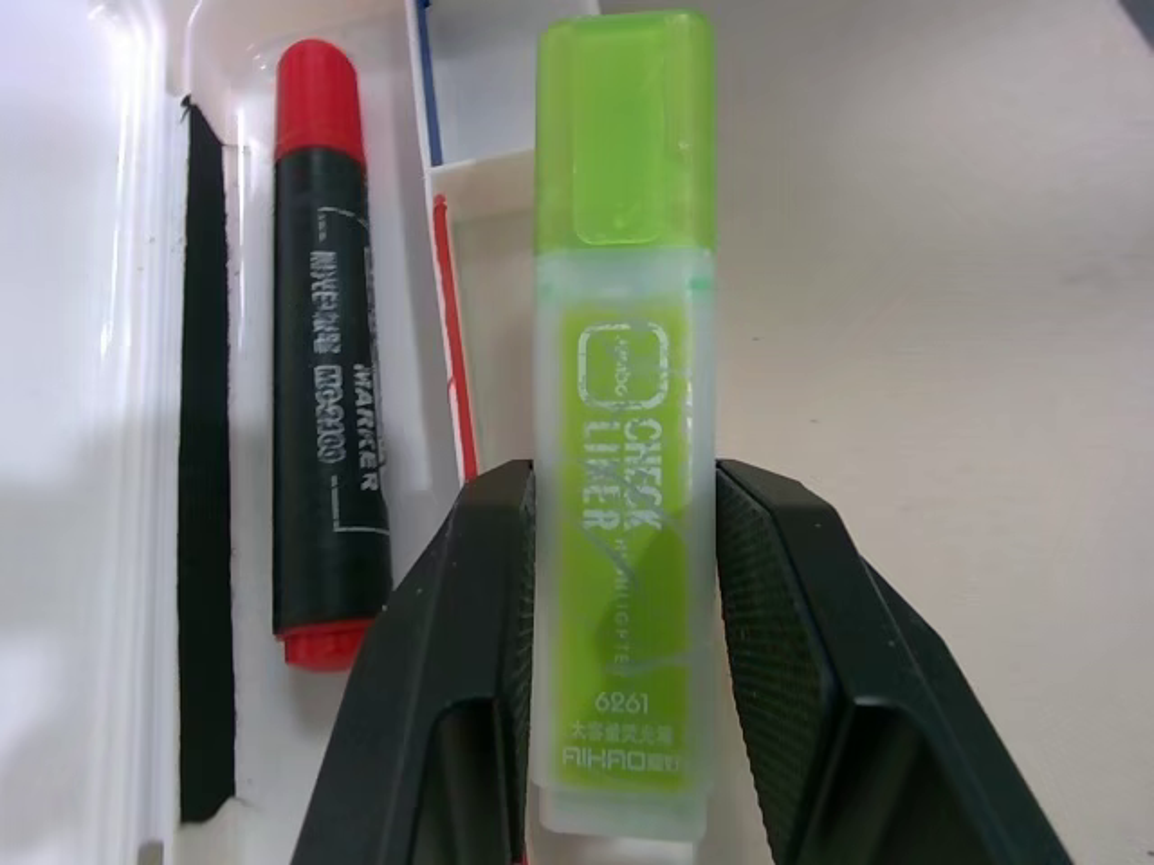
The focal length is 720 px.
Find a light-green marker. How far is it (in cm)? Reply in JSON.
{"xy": [626, 273], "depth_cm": 9.5}
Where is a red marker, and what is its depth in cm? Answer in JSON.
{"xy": [325, 451], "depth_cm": 11.4}
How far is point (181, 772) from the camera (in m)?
0.102
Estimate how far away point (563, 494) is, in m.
0.093
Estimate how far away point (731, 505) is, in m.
0.089
